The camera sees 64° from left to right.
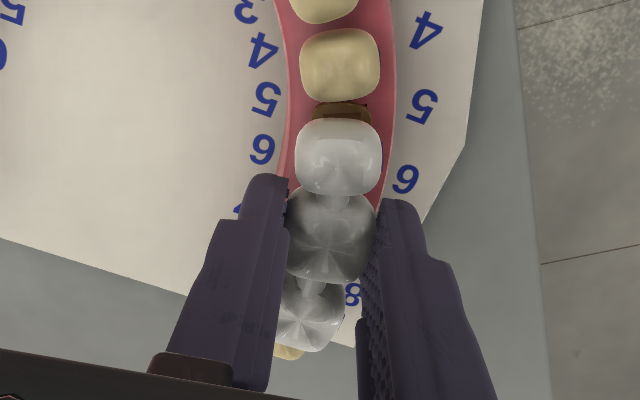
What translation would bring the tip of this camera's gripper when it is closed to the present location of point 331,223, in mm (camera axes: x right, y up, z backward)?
(1, 2, 15)

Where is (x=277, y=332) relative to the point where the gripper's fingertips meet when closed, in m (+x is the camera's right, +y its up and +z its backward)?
(-0.014, -0.031, -0.001)

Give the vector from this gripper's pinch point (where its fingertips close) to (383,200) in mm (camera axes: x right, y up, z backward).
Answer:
(16, 8, 8)

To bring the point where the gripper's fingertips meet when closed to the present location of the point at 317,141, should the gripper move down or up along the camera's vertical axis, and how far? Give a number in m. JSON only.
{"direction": "up", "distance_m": 0.023}

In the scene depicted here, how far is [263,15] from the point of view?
0.173 m

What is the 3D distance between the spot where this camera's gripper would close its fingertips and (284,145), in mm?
48

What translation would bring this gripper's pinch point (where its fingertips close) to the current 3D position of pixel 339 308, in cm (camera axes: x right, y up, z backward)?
(0.4, -2.4, 0.0)

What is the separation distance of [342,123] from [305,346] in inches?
2.72

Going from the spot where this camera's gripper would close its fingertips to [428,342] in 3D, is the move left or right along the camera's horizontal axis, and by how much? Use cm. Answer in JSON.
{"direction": "right", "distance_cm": 1.8}

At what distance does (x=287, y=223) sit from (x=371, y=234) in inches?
0.90

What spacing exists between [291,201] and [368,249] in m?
0.025

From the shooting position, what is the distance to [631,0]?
3.314 feet

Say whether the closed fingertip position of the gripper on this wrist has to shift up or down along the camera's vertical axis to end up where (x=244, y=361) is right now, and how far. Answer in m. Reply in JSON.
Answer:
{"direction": "down", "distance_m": 0.018}

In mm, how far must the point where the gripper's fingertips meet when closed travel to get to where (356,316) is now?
90

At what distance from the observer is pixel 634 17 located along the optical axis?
1.024 metres

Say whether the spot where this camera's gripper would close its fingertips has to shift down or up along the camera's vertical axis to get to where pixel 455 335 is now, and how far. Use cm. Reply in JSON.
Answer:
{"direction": "down", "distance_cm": 1.7}

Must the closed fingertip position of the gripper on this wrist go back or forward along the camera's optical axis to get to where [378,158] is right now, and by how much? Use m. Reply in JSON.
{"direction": "back", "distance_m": 0.025}

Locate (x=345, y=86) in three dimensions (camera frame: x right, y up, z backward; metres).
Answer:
(0.007, 0.031, -0.140)

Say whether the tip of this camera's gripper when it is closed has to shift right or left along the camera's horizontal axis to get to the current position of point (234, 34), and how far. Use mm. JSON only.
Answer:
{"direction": "left", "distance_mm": 31}

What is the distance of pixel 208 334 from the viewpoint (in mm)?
85
